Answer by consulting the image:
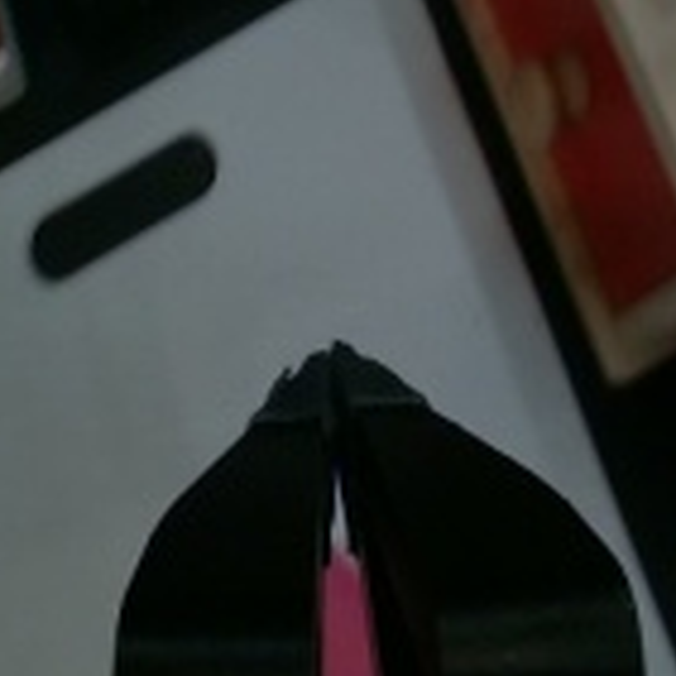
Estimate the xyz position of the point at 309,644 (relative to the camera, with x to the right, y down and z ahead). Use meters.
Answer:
(-0.003, 0.022, 0.072)

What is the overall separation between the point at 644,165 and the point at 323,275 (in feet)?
0.402

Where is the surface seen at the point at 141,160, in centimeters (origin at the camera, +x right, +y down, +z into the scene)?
(-8.1, -5.5, 30.1)

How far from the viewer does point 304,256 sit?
0.299 metres

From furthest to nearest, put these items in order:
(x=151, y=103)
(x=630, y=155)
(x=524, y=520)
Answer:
1. (x=151, y=103)
2. (x=630, y=155)
3. (x=524, y=520)

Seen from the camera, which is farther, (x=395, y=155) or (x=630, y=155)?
(x=395, y=155)

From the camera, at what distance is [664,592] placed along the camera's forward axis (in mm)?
288

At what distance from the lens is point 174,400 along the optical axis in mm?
291

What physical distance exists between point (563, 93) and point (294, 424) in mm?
177

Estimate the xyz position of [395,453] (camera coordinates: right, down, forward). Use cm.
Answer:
(0.8, 1.1, 10.1)

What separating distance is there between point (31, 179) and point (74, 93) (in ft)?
0.106

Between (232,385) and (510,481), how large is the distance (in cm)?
21.0

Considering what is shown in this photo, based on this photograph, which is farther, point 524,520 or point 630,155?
point 630,155

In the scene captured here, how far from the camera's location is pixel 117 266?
29.7 centimetres

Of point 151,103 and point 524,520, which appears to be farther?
point 151,103

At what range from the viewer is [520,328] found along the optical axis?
0.298 metres

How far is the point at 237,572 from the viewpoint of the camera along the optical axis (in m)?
0.078

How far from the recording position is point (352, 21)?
31.0 centimetres

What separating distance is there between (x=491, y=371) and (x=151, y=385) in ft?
0.436

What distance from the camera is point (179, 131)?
0.994 feet

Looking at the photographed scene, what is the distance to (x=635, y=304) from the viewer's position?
0.843 ft

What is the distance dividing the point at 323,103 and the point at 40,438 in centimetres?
15.1

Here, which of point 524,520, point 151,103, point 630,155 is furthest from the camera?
point 151,103
